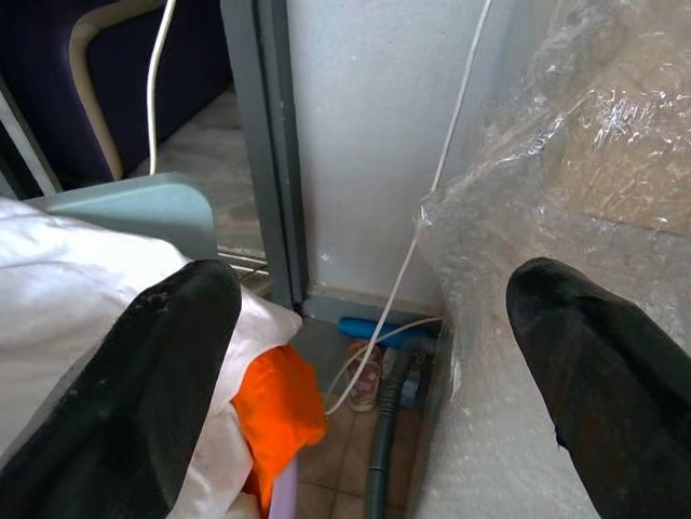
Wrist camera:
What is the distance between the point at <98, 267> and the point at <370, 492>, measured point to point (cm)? 66.1 centimetres
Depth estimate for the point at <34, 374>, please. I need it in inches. 10.0 inches
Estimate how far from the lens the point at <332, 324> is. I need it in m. 1.033 metres
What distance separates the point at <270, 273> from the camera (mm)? 972 millimetres
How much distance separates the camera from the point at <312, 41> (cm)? 68.6 centimetres
